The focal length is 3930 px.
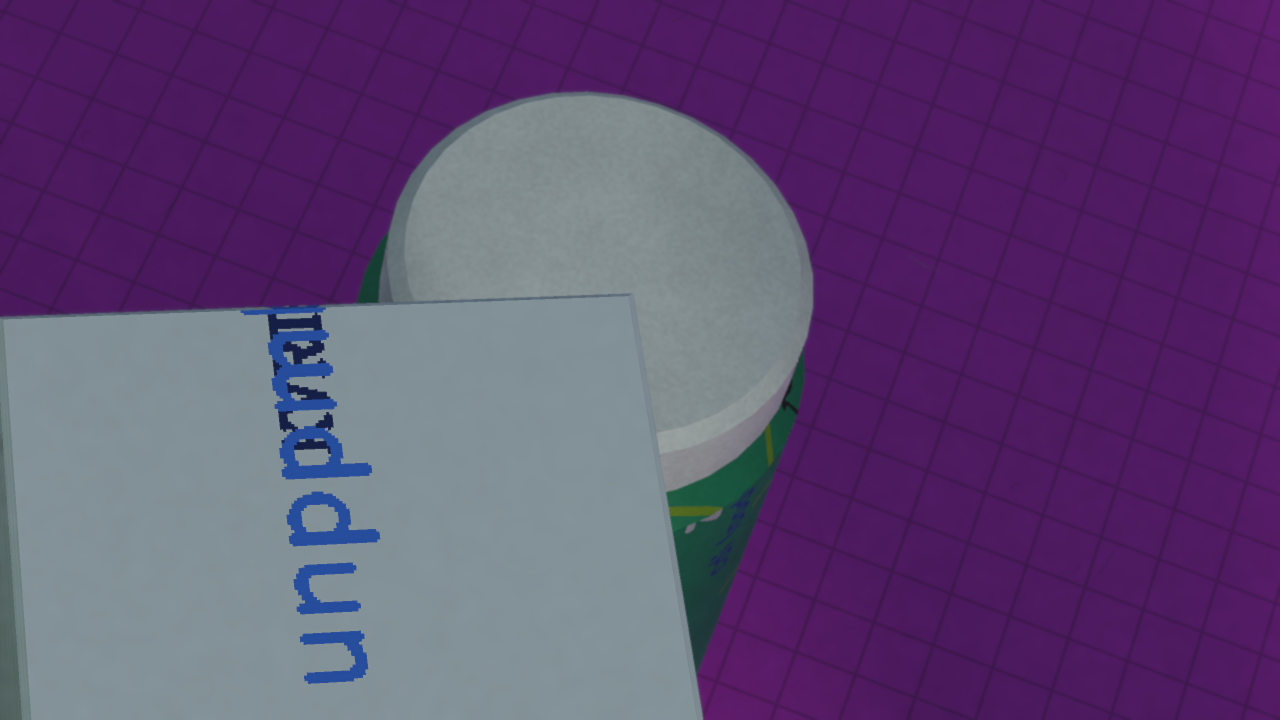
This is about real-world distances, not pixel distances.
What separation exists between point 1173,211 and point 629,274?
7.94 inches

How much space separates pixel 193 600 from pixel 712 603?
0.181 metres

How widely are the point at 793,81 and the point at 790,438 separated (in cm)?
7.2

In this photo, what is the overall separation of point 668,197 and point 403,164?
0.157 meters

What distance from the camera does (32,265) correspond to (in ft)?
2.092

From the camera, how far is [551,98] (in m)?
0.514

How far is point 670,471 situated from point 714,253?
0.030 m

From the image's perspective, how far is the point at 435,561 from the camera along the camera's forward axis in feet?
1.236

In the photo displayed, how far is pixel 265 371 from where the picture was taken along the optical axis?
15.14 inches

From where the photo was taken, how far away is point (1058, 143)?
684 mm

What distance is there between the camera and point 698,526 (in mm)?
510

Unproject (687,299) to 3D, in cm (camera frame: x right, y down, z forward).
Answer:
(0.6, -0.8, 50.1)

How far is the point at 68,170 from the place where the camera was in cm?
64.8

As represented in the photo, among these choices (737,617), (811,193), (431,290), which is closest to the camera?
(431,290)

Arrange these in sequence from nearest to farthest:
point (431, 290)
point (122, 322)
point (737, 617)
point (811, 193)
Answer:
point (122, 322) → point (431, 290) → point (737, 617) → point (811, 193)

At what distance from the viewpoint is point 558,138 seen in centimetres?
51.1

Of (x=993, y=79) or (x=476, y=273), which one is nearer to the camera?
(x=476, y=273)

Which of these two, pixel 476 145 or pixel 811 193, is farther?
pixel 811 193

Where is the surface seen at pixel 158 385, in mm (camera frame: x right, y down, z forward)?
(-47, 2, 382)

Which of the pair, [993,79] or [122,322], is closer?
[122,322]

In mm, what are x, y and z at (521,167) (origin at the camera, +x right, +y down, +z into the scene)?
(-15, -25, 508)

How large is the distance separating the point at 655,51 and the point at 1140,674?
0.139 metres

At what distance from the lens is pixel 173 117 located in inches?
25.86
